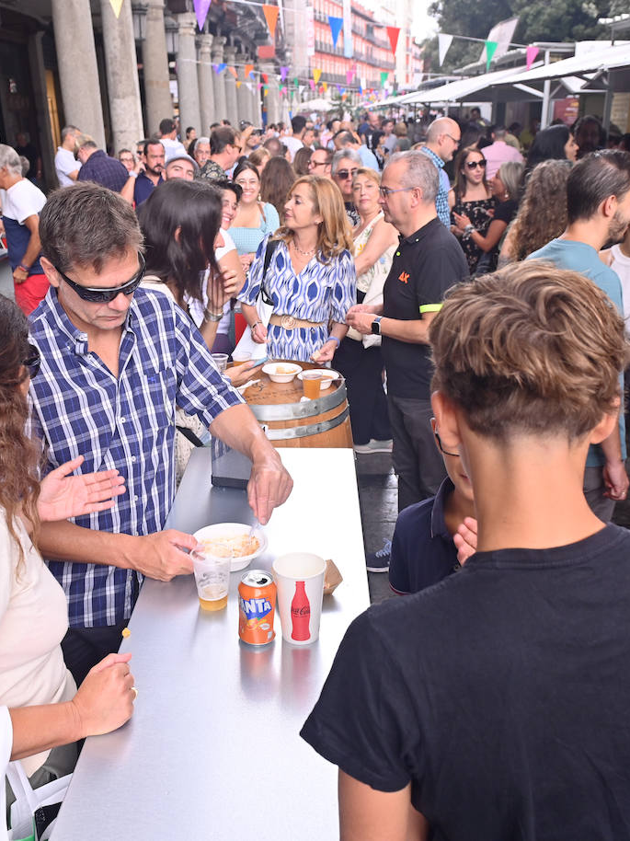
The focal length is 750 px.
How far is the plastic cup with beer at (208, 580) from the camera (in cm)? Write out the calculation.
Edge pixels: (211, 555), (211, 611)
Physical size ≈ 14.6 cm
Apparent size = 611 - 555 = 56 px
Depth = focal length * physical size / apparent size = 750 * 14.6 / 56 = 195.5 cm
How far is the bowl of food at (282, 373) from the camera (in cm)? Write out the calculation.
Edge pixels: (261, 369), (302, 369)
Physical size ≈ 20.3 cm
Apparent size = 302 - 261 = 41 px
Depth = focal length * physical size / apparent size = 750 * 20.3 / 41 = 371.3 cm
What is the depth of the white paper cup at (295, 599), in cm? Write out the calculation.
Edge pixels: (299, 552), (299, 646)
Physical size ≈ 22.3 cm
Apparent size = 646 - 552 = 94 px
Depth = focal length * physical size / apparent size = 750 * 22.3 / 94 = 177.9 cm
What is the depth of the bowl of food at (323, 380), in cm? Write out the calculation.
Edge pixels: (298, 378), (340, 375)
Physical size ≈ 19.6 cm
Apparent size = sqrt((340 - 298)^2 + (378 - 375)^2) = 42 px
Depth = focal length * physical size / apparent size = 750 * 19.6 / 42 = 350.0 cm
